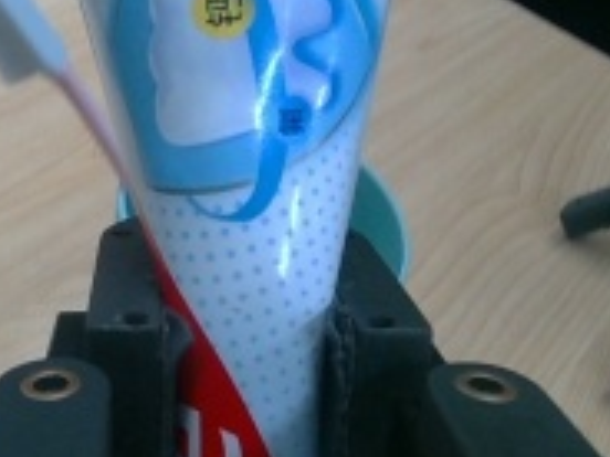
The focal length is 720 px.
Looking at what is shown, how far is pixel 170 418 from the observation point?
0.083 meters

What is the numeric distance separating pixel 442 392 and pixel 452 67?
17.06 inches

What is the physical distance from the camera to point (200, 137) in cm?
8.2

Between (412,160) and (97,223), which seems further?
(412,160)

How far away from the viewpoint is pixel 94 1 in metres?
0.081

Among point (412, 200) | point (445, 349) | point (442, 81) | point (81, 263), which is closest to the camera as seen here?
point (81, 263)

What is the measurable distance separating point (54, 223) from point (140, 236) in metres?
0.224

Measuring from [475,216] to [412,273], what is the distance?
6.2cm

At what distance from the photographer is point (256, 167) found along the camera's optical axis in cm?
8.3

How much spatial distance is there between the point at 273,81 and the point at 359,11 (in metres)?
0.012

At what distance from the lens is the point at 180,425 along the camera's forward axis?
8.6 centimetres

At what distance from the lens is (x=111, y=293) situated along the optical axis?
85 mm

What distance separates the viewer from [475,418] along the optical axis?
0.074 metres

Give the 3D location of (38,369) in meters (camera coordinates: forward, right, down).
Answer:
(0.073, -0.029, 0.015)

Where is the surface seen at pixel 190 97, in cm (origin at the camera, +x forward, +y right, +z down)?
(8.1, -1.3, -1.5)

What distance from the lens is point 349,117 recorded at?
8.7 cm

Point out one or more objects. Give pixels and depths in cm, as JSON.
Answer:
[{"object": "tube", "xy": [250, 140], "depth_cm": 8.2}]

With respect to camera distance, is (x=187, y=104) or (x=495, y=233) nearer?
(x=187, y=104)
